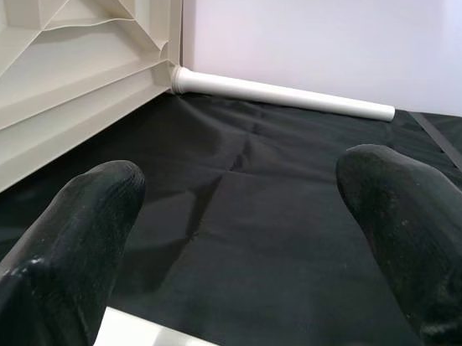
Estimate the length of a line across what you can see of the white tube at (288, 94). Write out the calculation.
Actual size: about 39.3 cm
Edges: (171, 78), (394, 109)
Size in the image = sqrt((394 - 171)^2 + (109 - 78)^2) = 225 px
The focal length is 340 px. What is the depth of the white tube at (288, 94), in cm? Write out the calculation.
Depth = focal length * actual size / size in the image = 340 * 39.3 / 225 = 59.4 cm
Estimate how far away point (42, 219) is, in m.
0.07
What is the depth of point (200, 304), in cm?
22.4
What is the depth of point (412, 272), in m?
0.07
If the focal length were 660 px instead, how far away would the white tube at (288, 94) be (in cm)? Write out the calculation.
Depth = focal length * actual size / size in the image = 660 * 39.3 / 225 = 115.3 cm
